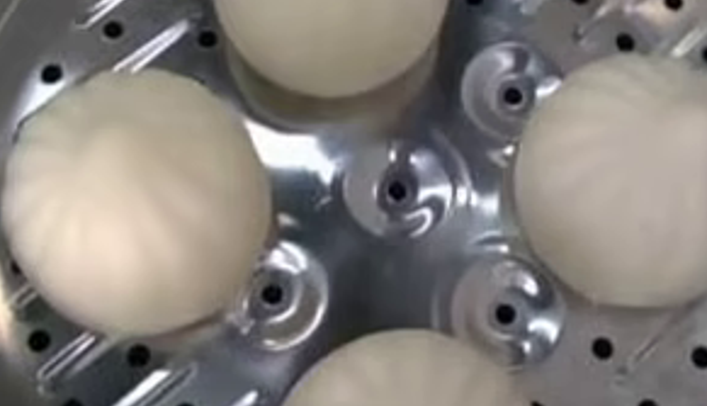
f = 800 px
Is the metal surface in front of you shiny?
Yes, it's shiny.
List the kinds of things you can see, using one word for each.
Buns, steamer
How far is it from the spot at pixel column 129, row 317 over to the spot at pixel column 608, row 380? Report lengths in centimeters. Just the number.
14.2
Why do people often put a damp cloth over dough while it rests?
To keep it from drying out.
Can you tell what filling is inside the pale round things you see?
No, I can't tell from a photo.
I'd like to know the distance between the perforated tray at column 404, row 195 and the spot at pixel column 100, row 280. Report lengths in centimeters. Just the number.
9.7
